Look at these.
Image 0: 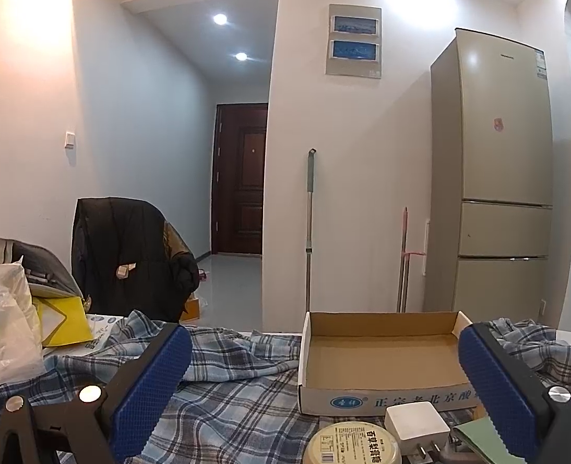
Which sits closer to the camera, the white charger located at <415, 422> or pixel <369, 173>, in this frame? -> the white charger located at <415, 422>
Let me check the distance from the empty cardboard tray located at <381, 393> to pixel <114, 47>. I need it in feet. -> 8.7 feet
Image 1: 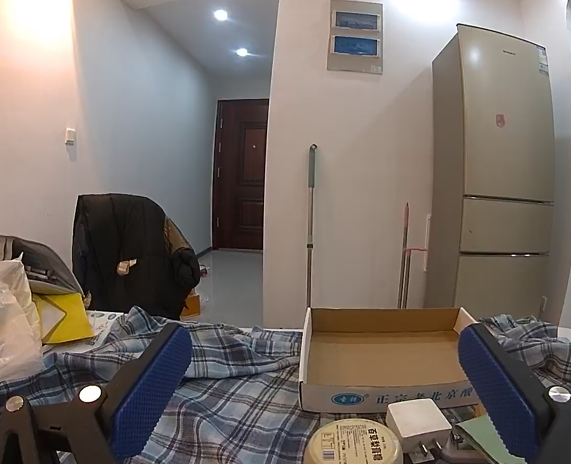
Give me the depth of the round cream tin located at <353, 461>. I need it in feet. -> 0.6 feet
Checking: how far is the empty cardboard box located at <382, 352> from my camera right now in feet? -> 1.3 feet
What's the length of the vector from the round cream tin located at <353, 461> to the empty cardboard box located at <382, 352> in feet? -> 0.8 feet
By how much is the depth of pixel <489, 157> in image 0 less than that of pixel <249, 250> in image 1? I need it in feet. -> 10.9 feet
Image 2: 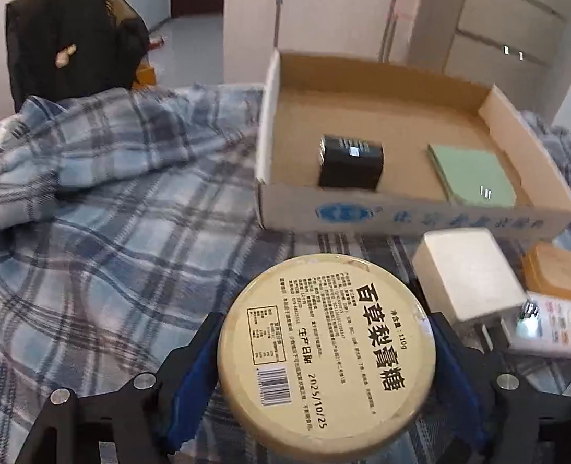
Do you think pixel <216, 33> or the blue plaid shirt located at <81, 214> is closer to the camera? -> the blue plaid shirt located at <81, 214>
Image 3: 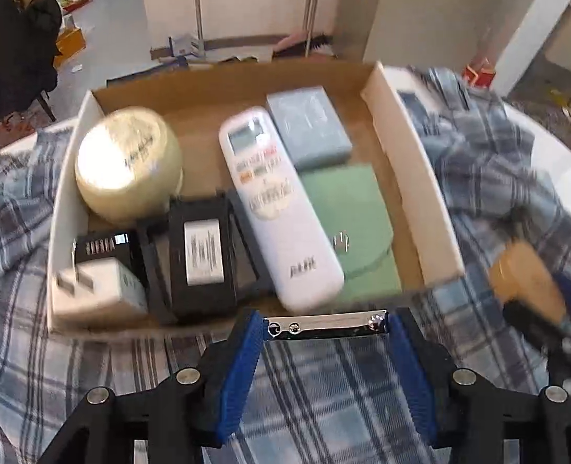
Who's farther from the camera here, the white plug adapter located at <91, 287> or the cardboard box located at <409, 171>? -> the cardboard box
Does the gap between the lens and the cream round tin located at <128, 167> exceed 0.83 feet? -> no
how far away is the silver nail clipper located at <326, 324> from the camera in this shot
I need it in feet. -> 0.4 feet
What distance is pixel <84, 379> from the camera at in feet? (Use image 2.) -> 0.4 feet
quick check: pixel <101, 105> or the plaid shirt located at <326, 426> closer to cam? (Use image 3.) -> the plaid shirt located at <326, 426>
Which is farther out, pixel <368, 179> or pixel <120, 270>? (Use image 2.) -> pixel <368, 179>
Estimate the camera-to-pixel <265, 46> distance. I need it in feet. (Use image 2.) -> 4.6 feet
